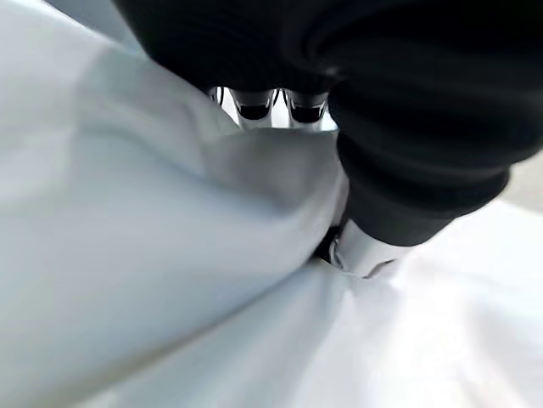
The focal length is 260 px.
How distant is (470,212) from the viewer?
0.06 metres

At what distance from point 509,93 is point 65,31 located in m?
0.12

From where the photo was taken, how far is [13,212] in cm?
6.7

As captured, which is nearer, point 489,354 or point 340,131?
point 340,131

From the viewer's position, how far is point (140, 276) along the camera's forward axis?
0.256 ft

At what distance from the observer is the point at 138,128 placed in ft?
0.27

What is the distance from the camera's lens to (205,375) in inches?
3.75

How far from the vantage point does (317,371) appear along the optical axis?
0.10 metres

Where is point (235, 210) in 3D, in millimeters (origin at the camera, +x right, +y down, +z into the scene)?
(-13, -3, 83)

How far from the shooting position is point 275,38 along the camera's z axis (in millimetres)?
57

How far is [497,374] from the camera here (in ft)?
0.35

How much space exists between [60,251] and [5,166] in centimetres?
2.8

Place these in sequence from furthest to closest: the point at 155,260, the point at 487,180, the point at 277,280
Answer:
the point at 277,280, the point at 155,260, the point at 487,180

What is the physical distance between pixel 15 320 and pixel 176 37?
83 millimetres

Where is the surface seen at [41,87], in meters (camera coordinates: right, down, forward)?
(-0.071, -0.040, 0.079)

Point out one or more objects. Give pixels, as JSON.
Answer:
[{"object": "duvet", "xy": [152, 255]}]

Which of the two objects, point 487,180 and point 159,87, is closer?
point 487,180
